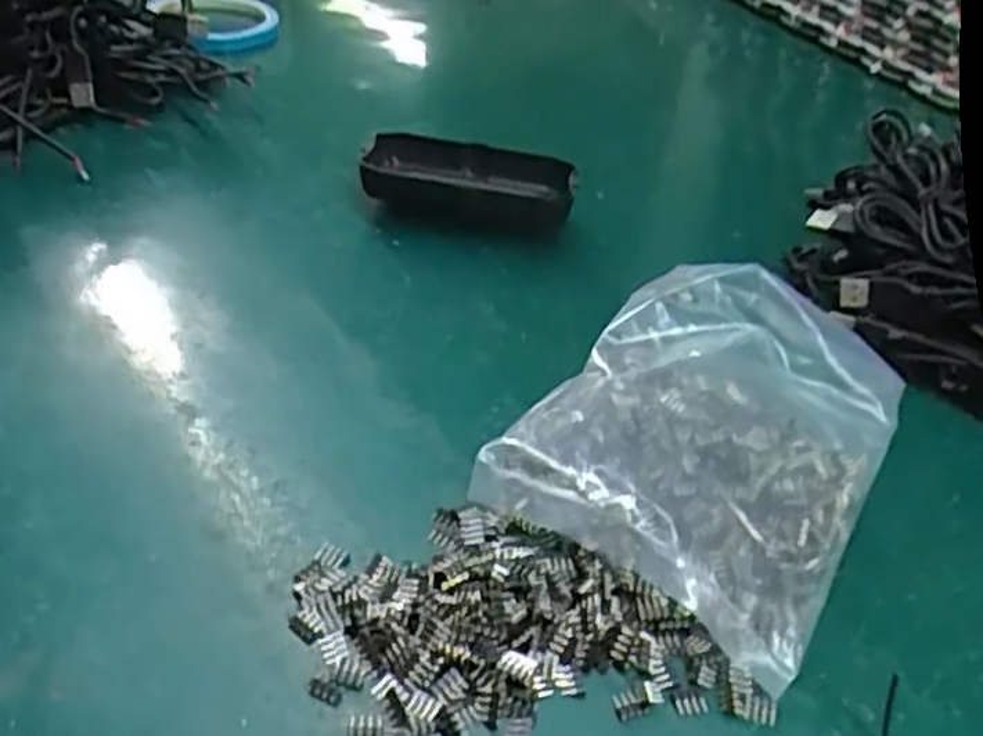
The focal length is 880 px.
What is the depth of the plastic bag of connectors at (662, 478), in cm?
34.2
